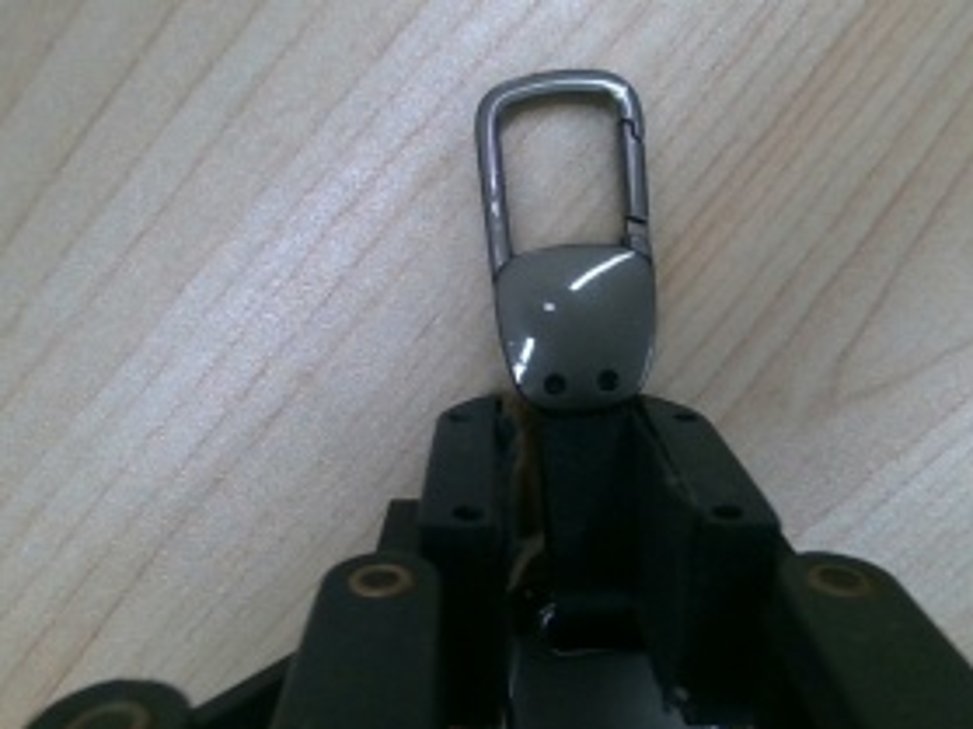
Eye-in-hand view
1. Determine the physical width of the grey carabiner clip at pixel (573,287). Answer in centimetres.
That'd be about 2.1 cm.
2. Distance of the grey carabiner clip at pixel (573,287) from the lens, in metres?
0.084 m or so.
